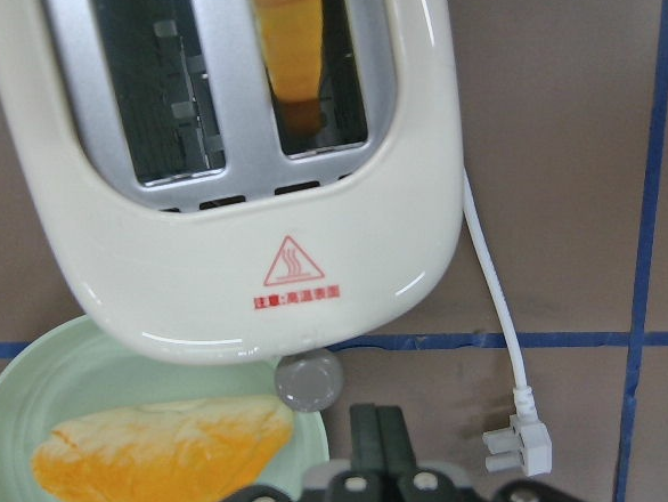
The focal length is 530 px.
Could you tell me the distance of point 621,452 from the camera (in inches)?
13.99

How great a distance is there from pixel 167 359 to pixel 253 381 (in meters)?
0.157

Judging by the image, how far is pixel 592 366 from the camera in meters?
0.343

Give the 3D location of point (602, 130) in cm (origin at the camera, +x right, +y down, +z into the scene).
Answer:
(16.2, -7.3, 31.8)

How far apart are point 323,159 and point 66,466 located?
0.233 meters

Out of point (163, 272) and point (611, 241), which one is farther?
point (611, 241)

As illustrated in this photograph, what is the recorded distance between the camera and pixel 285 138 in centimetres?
15.5

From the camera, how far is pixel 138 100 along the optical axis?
162 millimetres

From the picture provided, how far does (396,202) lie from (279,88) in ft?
0.149

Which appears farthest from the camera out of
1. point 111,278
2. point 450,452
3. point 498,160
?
point 450,452

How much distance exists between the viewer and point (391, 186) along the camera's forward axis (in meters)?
0.152

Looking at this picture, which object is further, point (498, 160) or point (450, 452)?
point (450, 452)

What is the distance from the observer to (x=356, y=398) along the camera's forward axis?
0.330 m

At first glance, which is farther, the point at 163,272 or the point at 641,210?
the point at 641,210

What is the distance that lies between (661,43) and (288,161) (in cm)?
28.2

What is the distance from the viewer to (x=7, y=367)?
28.3cm

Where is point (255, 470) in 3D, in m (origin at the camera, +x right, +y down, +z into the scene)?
(-0.043, 0.121, 0.292)

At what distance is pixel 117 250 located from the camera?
5.85 inches

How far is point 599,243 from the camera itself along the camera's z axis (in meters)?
0.330

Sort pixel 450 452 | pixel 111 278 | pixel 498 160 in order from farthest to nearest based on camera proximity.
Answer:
pixel 450 452 > pixel 498 160 > pixel 111 278

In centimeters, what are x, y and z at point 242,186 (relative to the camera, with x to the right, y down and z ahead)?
(-2.6, -1.8, 15.2)

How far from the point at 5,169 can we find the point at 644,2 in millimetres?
377

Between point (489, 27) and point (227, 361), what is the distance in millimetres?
247
